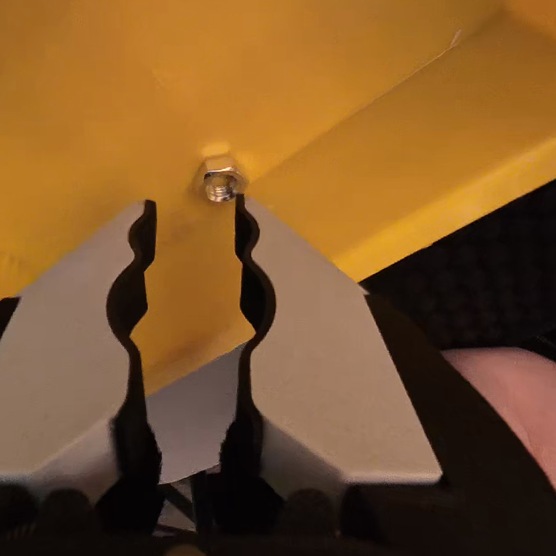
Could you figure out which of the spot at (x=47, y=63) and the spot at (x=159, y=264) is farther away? Looks like the spot at (x=159, y=264).
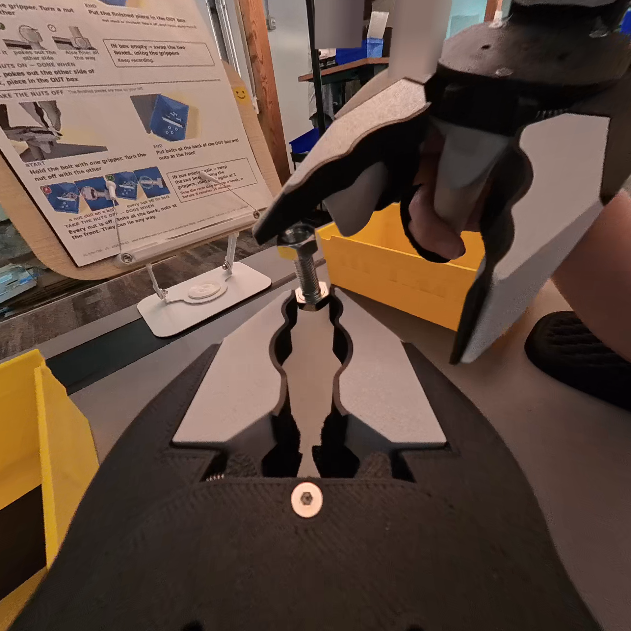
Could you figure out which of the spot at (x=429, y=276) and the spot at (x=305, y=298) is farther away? Looks like the spot at (x=429, y=276).
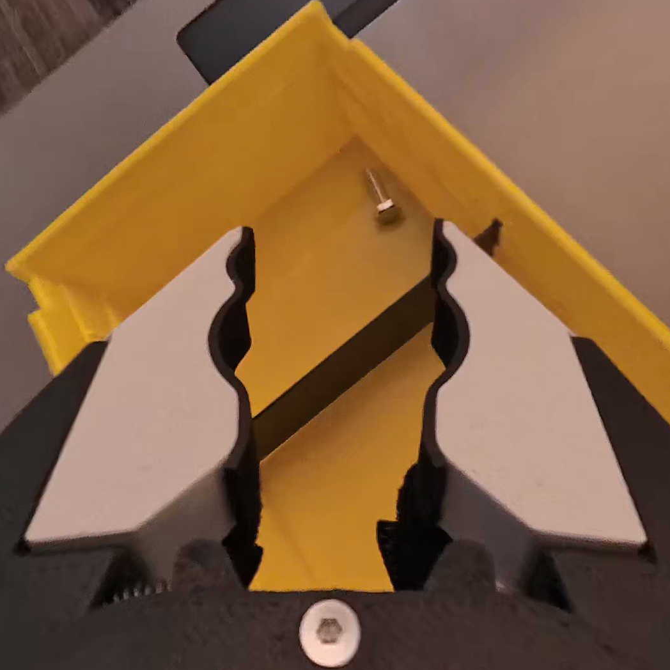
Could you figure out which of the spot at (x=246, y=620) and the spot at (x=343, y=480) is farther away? Looks like the spot at (x=343, y=480).
